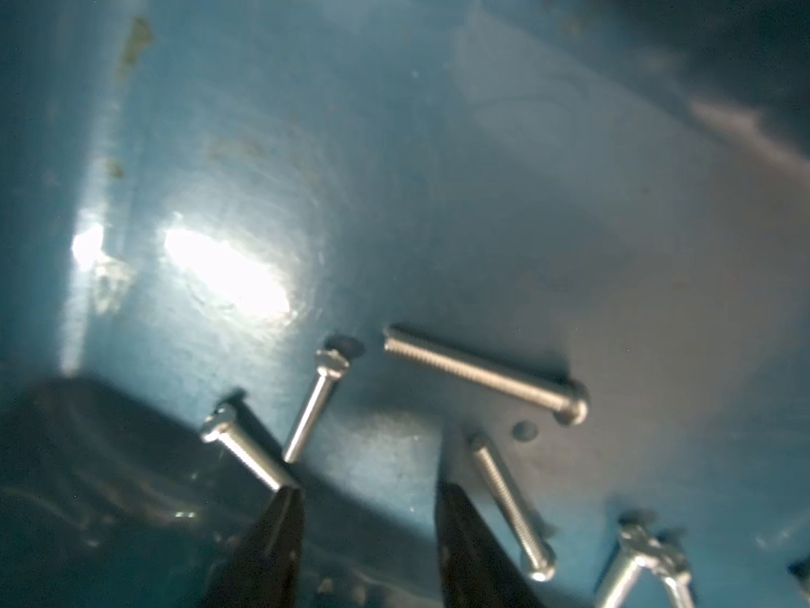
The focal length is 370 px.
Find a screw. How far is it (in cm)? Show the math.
Position in the image: (565, 401)
Edges: (384, 348), (588, 409)
Apparent span = sqrt((588 - 384)^2 + (409 - 348)^2) = 213 px
Actual span ≈ 4.9 cm
Depth = focal length * actual span / apparent span = 370 * 4.9 / 213 = 8.5 cm
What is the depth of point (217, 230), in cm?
7.6
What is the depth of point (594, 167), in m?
0.066
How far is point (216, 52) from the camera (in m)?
0.064
